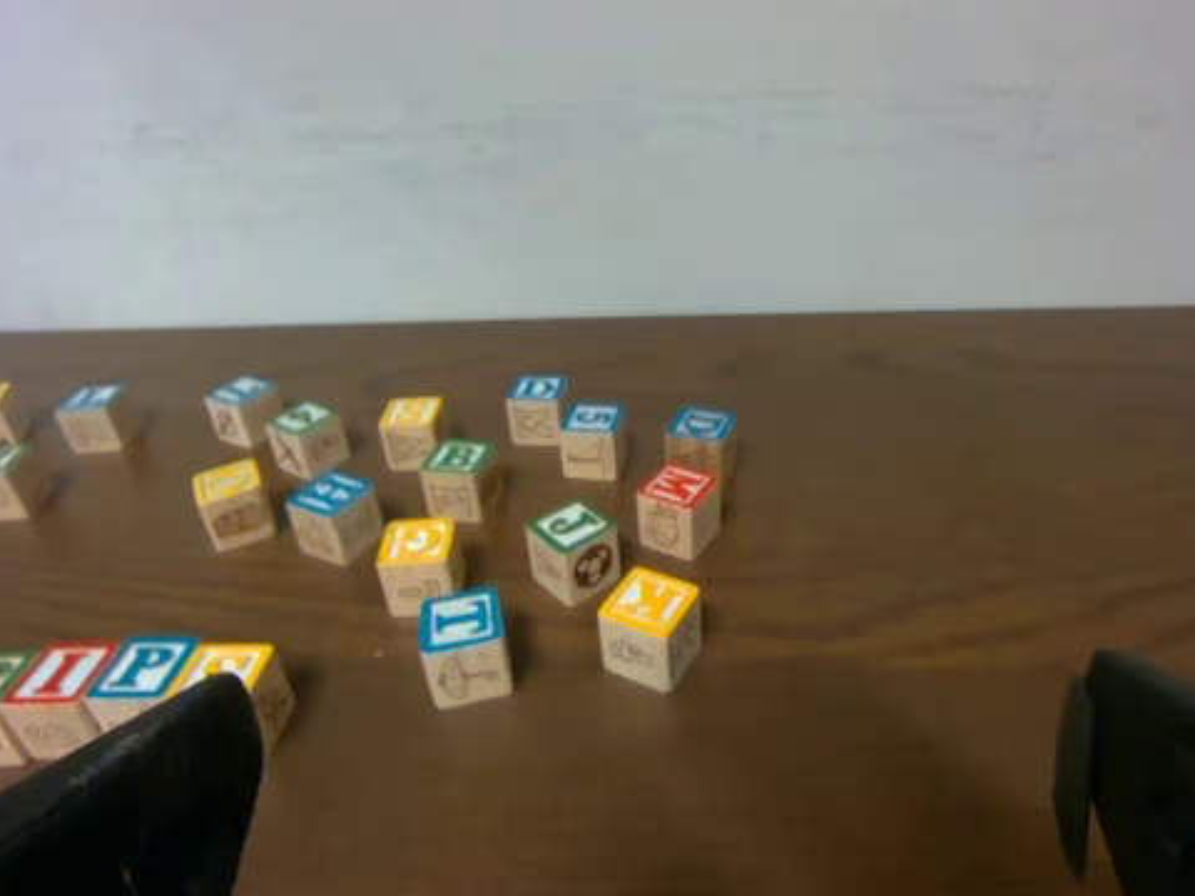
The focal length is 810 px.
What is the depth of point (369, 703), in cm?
31.1
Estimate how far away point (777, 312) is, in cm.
62.3
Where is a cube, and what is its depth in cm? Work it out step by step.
Location: (648, 618)
Opposite edges: (631, 677), (669, 577)
Size in pixels = sqrt((669 - 631)^2 + (677 - 577)^2) = 107 px
True size: about 4.1 cm
Distance from the camera = focal length * true size / size in pixels = 810 * 4.1 / 107 = 31.0 cm
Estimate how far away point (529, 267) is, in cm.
61.3
